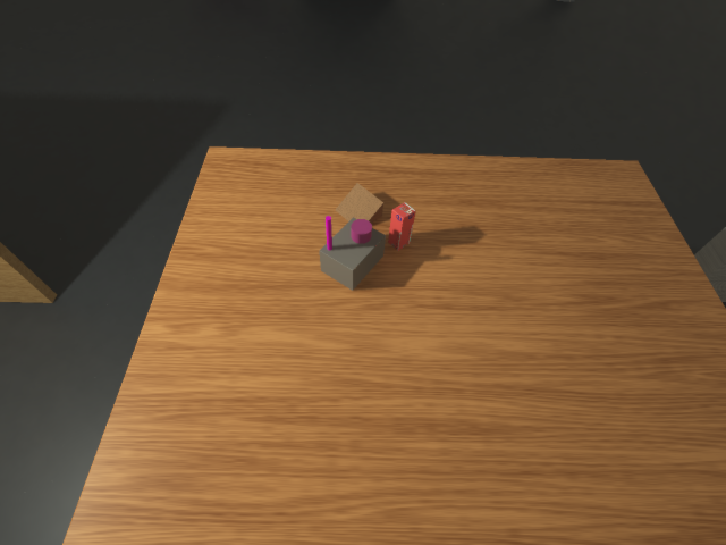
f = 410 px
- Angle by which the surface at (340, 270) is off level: 89°
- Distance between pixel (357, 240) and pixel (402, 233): 7.0 cm
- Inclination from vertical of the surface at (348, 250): 90°
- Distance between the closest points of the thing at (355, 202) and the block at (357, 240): 1.9 cm
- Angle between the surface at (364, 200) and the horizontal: 32°
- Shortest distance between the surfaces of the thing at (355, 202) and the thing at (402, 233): 4.5 cm
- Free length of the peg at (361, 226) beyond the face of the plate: 1.9 cm
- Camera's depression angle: 54°
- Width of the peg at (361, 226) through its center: 2.8 cm
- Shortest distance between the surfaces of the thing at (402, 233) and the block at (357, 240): 2.3 cm
